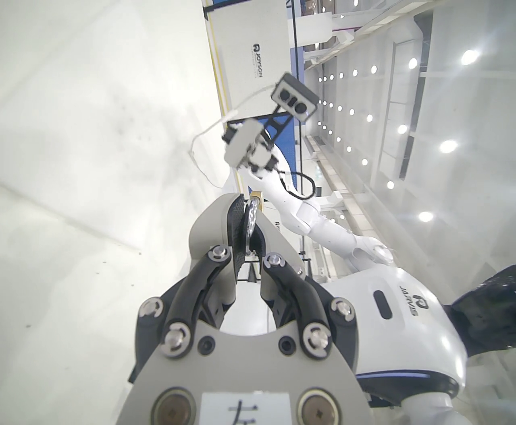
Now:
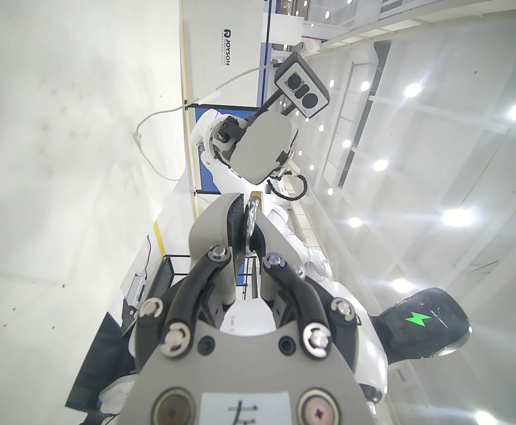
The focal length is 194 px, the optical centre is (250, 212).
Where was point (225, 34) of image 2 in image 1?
[255, 49]
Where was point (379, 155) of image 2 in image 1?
[444, 135]
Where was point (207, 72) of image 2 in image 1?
[243, 88]
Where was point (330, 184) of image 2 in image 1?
[390, 177]
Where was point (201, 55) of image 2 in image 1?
[236, 74]
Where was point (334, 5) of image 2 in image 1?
out of view
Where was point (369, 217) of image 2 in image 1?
[444, 208]
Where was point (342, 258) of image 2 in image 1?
[416, 260]
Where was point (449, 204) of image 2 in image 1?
out of view
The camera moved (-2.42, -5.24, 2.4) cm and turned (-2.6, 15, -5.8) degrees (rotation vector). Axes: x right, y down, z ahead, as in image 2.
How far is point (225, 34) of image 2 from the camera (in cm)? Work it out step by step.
Match in image 1: (255, 49)
Lens distortion: too large to triangulate
Depth ≈ 223.1 cm
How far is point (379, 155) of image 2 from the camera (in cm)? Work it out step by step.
Match in image 1: (444, 135)
Lens distortion: too large to triangulate
Depth ≈ 598.9 cm
